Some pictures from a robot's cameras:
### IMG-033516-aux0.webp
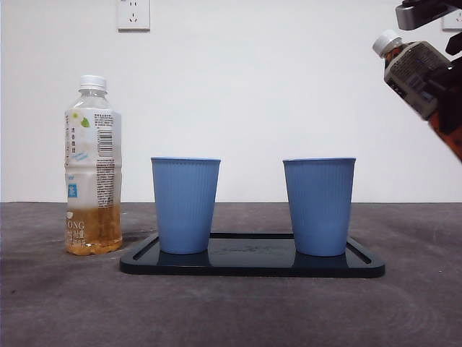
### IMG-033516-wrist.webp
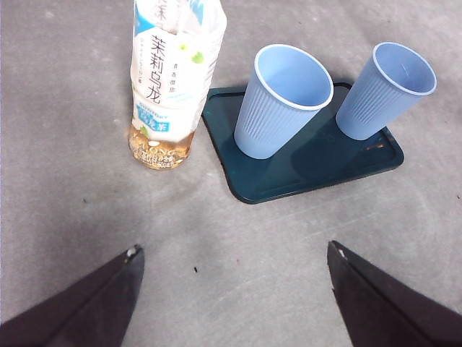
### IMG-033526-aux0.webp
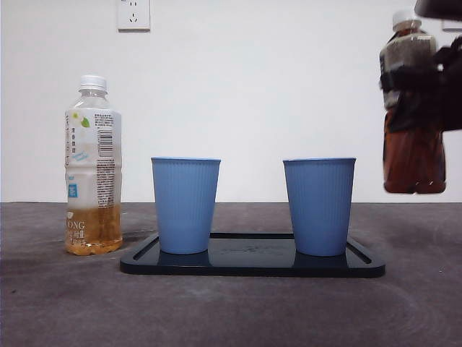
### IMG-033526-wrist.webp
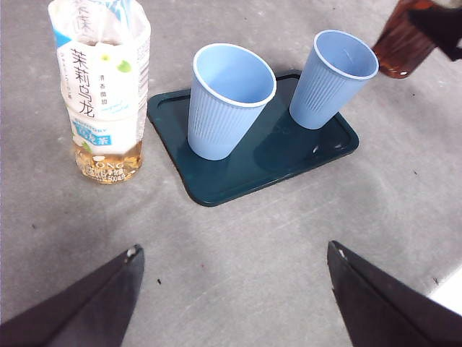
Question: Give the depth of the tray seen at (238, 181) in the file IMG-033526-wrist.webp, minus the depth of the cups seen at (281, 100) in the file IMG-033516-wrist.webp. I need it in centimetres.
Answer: 8.3 cm.

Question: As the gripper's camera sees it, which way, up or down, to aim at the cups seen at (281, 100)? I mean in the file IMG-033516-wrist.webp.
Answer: Up.

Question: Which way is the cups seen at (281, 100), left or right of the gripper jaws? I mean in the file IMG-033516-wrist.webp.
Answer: Right.

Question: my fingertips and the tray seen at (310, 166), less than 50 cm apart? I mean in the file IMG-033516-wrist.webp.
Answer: Yes.

